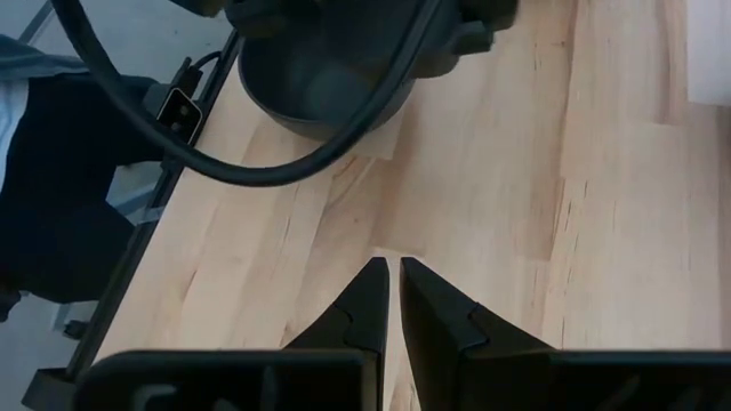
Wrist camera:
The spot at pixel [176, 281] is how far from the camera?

0.317 m.

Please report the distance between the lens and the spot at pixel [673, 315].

0.258 m.

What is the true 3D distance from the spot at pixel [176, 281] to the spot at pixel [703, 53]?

0.503 m.

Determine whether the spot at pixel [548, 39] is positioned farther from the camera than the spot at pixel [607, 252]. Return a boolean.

True

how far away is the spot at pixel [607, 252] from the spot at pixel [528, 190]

0.073 m.

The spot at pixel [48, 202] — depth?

0.653 m.

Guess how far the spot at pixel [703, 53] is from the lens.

0.327 m.

